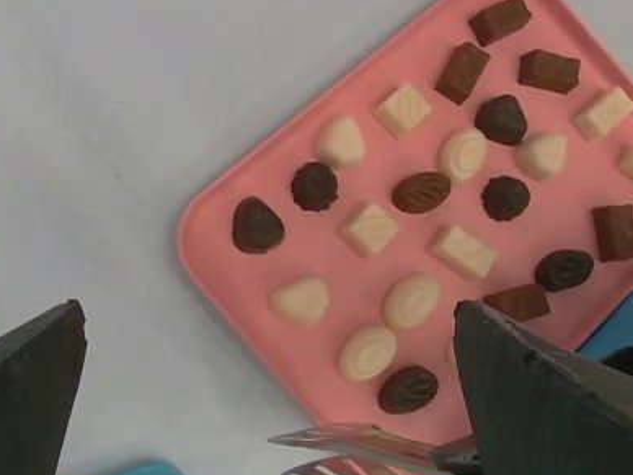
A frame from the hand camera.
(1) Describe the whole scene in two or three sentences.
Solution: A pink tray with rounded corners sits on a pale grey surface, holding many small pieces that look like chocolates in cream, brown and dark brown. The pieces come in various shapes, including ovals, rounded triangles and rectangular blocks. Two dark gripper fingers reach in from the lower left and lower right, and bits of blue show at the edges of the view.
(2) distance the pink tray at (318, 248) and the chocolate at (421, 193)
Round it. Don't use digits.
Solution: Three inches
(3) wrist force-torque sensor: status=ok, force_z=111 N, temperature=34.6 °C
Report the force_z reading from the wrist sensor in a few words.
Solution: 111 N
(4) Would you say the spot at pixel (167, 371) is behind the spot at pixel (519, 165), depth-wise, from the camera's view? Return a boolean.
Solution: False
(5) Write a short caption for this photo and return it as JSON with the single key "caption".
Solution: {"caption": "Assorted cream and brown chocolates spread out on a pink tray, seen from a gripper's camera"}
(6) Are the camera and the pink tray at (318, 248) less than 7 inches apart? Return a boolean.
Solution: False
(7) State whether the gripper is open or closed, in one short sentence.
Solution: The gripper is open.
